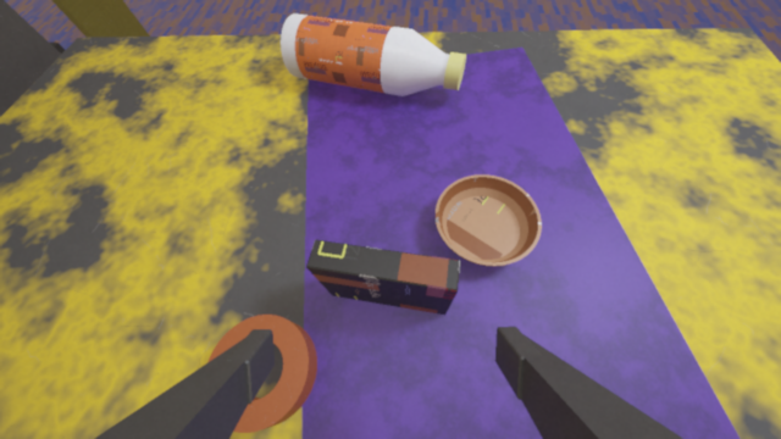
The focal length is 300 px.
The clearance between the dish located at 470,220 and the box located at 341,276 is 2.0 centimetres.
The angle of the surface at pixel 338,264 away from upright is 89 deg.
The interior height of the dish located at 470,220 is 1.5 centimetres.
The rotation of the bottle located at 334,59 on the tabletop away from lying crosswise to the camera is 19 deg.
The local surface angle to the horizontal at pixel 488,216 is 0 deg.
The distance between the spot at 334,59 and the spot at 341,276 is 21.3 centimetres.
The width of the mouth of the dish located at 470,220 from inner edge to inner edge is 6.9 centimetres.
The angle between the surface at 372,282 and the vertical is 1 deg.
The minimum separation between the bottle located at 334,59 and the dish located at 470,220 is 9.6 centimetres.
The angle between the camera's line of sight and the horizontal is 61 deg.
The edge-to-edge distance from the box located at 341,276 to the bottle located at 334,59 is 17.5 centimetres.
